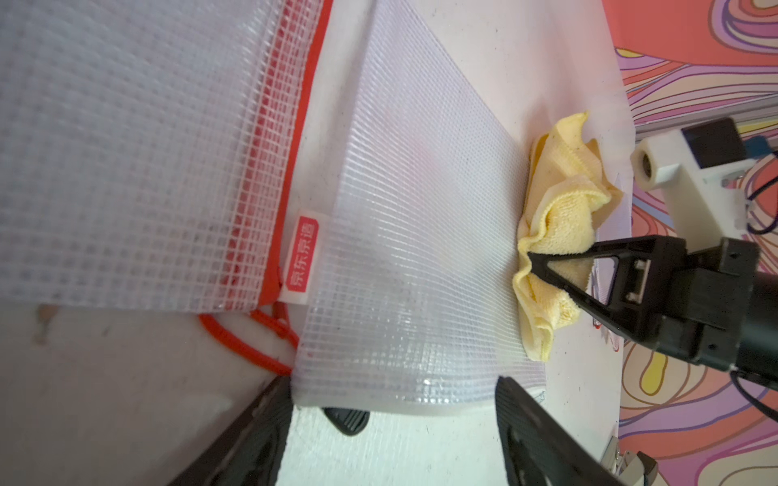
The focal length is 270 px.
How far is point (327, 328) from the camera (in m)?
0.102
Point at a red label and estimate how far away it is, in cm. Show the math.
Position in the image: (302, 259)
Opposite edges: (291, 303), (313, 212)
Size in pixels = √((313 − 291)² + (303 − 212)²) = 94 px
Physical size ≈ 3.2 cm
Distance = focal length × physical size ÷ size in pixels = 270 × 3.2 ÷ 94 = 9.2 cm
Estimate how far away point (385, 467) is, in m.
0.129
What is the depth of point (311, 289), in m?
0.102
